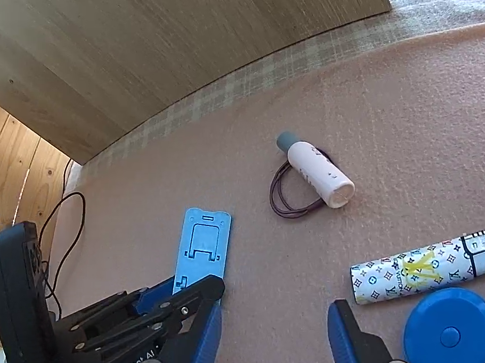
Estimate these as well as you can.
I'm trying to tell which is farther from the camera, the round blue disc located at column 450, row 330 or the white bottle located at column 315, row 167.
the white bottle
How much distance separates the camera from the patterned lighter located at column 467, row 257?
13.5 cm
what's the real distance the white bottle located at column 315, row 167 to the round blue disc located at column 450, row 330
12.1 cm
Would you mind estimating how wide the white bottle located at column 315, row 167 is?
1.9 cm
